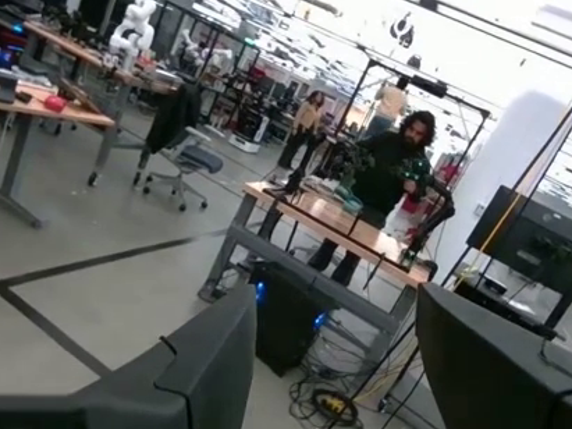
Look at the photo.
- Looking at this photo, would you say pixel [92, 64] is nearer to the camera than pixel [384, 206]?
a. Yes
b. No
- b. No
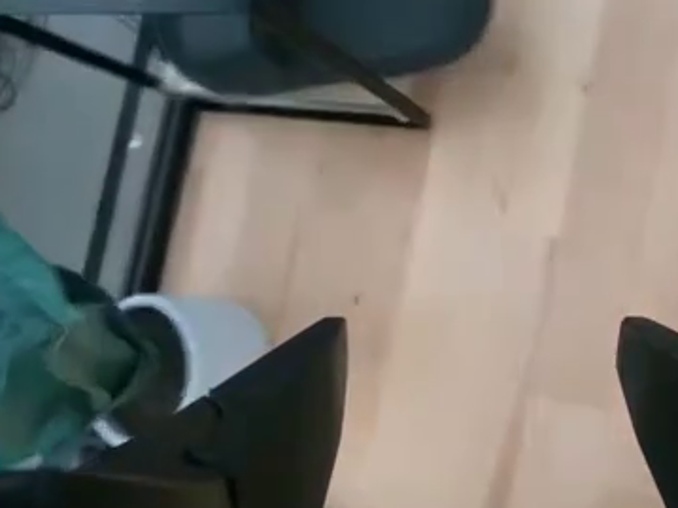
- Looking at this photo, would you say pixel [265, 259] is nearer to the camera than pixel [473, 34]?
a. Yes
b. No
- b. No
